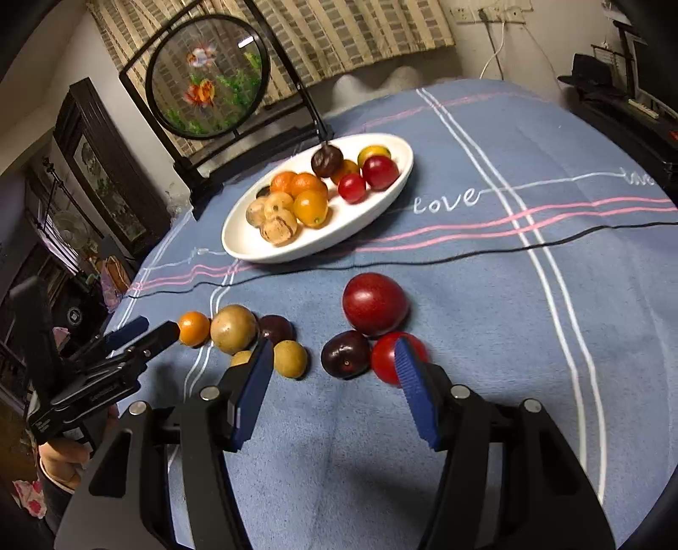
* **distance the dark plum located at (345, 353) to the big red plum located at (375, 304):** 3.4 centimeters.
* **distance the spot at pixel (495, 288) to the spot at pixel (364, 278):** 9.0 centimeters.
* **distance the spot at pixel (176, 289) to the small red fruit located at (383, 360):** 34.8 centimeters.
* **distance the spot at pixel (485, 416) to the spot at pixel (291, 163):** 41.5 centimeters.
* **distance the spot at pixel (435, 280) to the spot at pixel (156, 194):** 182.3 centimeters.
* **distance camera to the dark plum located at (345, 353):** 15.0 centimeters.
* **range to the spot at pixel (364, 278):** 16.0 centimeters.
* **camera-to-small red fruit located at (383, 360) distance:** 13.4 centimeters.
